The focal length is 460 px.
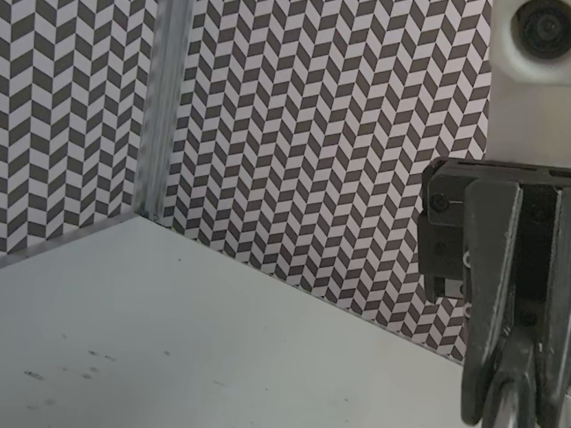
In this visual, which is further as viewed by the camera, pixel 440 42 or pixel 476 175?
pixel 440 42

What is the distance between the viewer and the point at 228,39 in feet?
2.671

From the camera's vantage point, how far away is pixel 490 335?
0.393 ft

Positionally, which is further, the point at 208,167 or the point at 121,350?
the point at 208,167

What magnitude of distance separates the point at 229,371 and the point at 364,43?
463mm

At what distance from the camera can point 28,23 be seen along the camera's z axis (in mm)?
690

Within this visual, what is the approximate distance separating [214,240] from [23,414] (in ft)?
1.346

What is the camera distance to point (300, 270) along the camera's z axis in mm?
886

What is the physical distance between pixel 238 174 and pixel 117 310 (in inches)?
10.76

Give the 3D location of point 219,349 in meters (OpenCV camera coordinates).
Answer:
(-0.074, 0.165, 0.675)

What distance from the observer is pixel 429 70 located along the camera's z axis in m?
0.675

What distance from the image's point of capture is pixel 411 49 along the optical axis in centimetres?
67.9

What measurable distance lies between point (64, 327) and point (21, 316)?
4.2cm

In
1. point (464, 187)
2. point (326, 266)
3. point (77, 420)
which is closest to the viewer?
point (464, 187)

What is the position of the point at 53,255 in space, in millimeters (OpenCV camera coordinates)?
(-276, 53, 786)

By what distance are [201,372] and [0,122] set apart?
0.354 metres

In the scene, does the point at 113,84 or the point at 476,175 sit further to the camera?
the point at 113,84

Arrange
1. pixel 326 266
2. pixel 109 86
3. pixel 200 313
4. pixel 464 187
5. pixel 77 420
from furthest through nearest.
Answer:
pixel 326 266
pixel 109 86
pixel 200 313
pixel 77 420
pixel 464 187

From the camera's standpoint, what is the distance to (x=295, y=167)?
829 millimetres

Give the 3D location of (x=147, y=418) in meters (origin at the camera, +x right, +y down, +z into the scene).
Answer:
(-0.129, 0.200, 0.579)

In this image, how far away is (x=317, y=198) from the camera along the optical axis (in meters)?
0.827

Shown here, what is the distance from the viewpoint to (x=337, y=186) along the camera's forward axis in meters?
0.805

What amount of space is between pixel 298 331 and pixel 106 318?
224 mm
